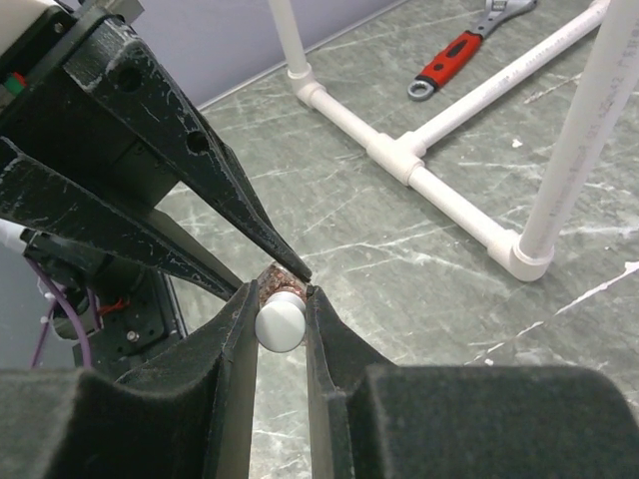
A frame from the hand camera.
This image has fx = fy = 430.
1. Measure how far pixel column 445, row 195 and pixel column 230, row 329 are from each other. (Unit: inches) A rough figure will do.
16
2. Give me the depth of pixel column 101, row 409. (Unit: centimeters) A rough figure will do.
4
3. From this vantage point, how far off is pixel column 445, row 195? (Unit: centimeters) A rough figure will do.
46
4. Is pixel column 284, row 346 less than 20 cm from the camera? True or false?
True
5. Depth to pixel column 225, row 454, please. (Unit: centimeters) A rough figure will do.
7
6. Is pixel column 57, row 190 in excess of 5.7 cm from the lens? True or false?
True
